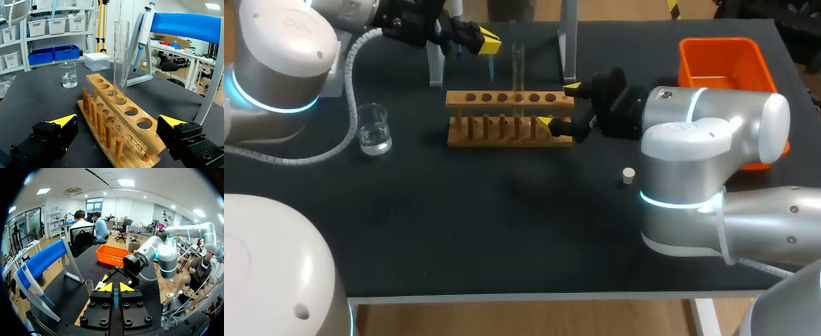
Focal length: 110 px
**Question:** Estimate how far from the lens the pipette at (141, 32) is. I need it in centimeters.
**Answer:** 29.5 cm

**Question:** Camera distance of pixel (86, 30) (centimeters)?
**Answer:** 200.3 cm

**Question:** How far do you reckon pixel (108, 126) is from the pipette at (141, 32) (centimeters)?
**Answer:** 26.8 cm

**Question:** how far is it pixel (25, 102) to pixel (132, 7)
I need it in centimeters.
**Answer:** 303.3 cm

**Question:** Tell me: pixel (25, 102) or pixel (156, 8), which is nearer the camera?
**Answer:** pixel (25, 102)

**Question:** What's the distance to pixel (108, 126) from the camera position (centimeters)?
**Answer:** 15.2 cm

